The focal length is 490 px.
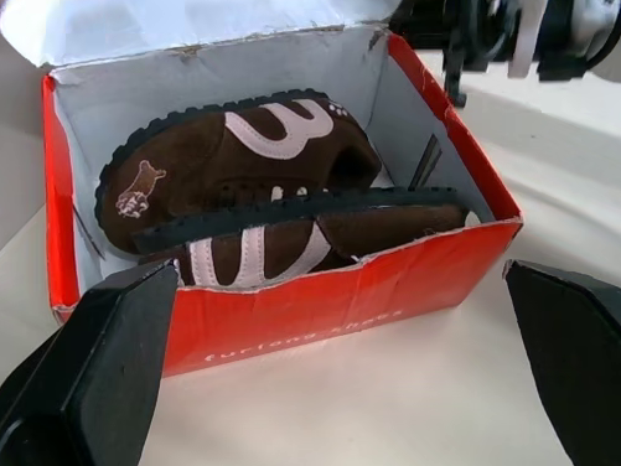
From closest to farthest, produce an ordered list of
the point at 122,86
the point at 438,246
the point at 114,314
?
the point at 114,314, the point at 438,246, the point at 122,86

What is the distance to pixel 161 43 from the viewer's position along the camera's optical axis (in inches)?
10.69

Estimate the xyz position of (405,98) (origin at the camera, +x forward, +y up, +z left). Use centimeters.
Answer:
(29.7, 8.0, -5.7)

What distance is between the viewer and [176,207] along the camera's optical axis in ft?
0.834

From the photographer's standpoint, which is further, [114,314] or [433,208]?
[433,208]

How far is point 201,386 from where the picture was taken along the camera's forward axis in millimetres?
236

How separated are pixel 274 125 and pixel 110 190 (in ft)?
0.307

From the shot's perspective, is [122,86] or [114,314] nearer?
[114,314]

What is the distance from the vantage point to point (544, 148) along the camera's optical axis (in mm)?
371

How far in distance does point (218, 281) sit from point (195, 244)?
2.2cm

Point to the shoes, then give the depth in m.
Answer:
(242, 179), 0.262 m

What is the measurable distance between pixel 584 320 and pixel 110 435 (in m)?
0.072

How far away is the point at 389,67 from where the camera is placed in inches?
12.04

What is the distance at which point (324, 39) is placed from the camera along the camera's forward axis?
0.293 m

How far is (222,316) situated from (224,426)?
0.060m

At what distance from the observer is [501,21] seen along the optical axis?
0.832 ft

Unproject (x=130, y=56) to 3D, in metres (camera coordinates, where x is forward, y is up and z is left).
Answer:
(0.269, 0.097, 0.098)

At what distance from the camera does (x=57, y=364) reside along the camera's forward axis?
0.206 feet
